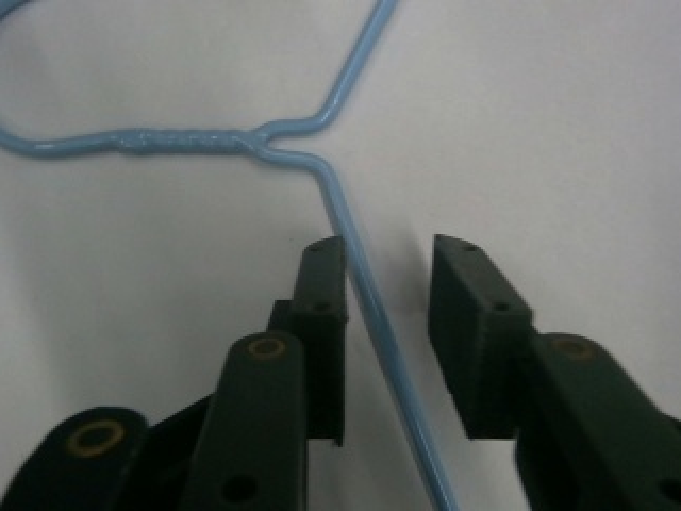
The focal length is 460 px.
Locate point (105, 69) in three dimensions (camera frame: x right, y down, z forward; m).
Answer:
(-0.064, -0.051, 0.126)

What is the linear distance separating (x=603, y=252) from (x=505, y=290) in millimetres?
58

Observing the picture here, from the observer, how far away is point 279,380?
65 mm

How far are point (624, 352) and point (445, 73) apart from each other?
8.5 centimetres

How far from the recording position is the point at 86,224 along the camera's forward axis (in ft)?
0.404

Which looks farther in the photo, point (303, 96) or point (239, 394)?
point (303, 96)

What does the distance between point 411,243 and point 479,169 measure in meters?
0.027

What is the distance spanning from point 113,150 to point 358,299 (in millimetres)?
76

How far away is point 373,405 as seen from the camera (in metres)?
0.118

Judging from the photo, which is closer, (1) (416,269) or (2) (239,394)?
(2) (239,394)

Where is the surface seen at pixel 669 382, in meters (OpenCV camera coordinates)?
(0.083, 0.032, 0.115)

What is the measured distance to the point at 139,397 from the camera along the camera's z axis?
0.392 feet

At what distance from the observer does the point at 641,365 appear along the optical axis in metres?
0.115

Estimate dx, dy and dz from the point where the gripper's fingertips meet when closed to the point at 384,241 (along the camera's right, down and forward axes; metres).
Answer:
(0.001, -0.010, 0.008)

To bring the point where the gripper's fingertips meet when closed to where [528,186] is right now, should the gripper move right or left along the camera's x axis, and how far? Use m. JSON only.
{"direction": "right", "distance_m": 0.039}

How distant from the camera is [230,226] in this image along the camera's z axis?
12.2 centimetres

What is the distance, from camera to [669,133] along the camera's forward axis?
11.9 cm

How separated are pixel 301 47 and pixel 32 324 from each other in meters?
0.102

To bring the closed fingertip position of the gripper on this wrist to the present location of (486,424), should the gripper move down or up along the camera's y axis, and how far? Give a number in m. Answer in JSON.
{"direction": "down", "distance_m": 0.021}

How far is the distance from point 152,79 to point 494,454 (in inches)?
5.22

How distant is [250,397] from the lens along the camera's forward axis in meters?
0.062

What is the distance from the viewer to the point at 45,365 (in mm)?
121

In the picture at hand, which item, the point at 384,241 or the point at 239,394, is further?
the point at 384,241

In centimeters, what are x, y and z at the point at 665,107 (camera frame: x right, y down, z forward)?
(8.5, -3.9, 12.0)

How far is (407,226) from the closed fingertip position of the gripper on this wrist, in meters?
0.017
